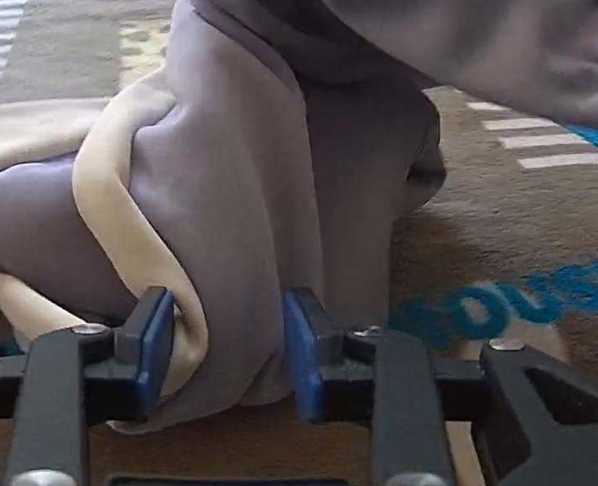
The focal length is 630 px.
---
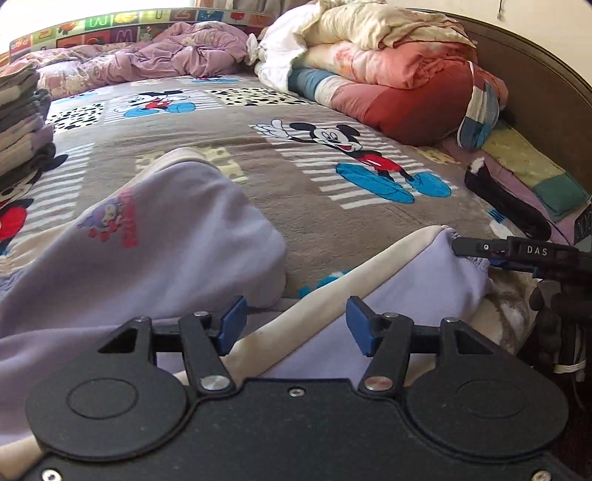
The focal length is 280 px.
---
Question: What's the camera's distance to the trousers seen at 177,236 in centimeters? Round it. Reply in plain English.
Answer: The estimated depth of the trousers seen at 177,236 from the camera is 19 cm.

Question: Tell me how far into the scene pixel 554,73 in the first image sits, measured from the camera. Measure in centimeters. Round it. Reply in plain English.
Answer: The camera is separated from pixel 554,73 in the first image by 18 cm.

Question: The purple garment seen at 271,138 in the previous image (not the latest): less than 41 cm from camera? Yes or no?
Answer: yes

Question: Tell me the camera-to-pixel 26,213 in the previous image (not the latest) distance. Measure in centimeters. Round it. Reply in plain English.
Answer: From where the picture was taken, pixel 26,213 in the previous image (not the latest) is about 18 cm away.

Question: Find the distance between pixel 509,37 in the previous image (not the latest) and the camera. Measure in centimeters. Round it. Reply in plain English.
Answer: Pixel 509,37 in the previous image (not the latest) has a depth from the camera of 17 cm.

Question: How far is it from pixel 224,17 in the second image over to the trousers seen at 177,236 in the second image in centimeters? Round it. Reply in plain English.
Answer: Measured point to point, pixel 224,17 in the second image and the trousers seen at 177,236 in the second image are 174 cm apart.

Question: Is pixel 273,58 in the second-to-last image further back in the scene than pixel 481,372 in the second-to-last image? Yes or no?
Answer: yes

